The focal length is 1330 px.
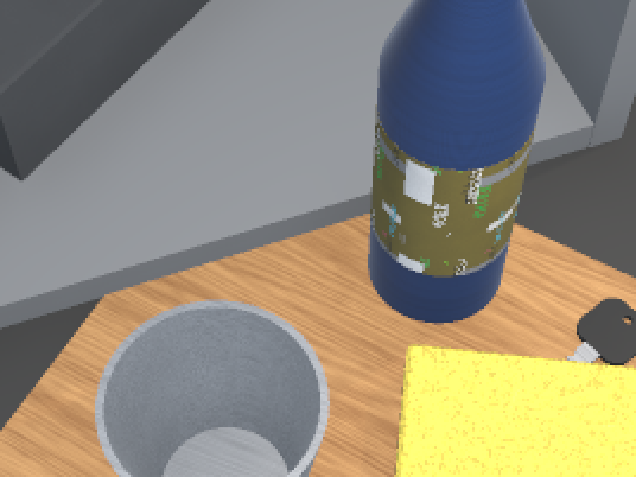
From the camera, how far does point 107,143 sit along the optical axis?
610 millimetres

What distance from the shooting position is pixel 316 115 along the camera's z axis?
619 mm

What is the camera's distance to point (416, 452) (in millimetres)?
518

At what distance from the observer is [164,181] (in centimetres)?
59.9

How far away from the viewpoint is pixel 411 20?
453mm

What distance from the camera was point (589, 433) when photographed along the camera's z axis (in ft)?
1.71

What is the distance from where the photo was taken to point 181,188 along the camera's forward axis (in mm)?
596
